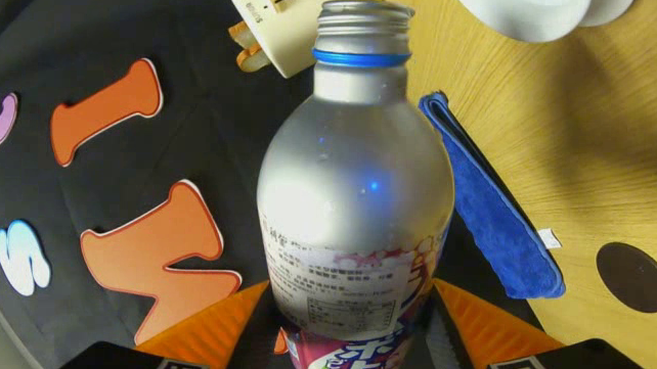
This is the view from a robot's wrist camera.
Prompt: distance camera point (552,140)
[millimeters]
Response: Roughly 198 mm from the viewpoint.

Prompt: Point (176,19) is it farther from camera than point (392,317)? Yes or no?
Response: yes

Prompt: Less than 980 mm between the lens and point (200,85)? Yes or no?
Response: yes

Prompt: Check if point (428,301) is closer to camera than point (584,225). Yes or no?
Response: yes

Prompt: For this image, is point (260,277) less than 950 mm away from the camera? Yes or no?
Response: yes

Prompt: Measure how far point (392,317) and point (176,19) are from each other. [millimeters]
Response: They're about 617 mm apart.

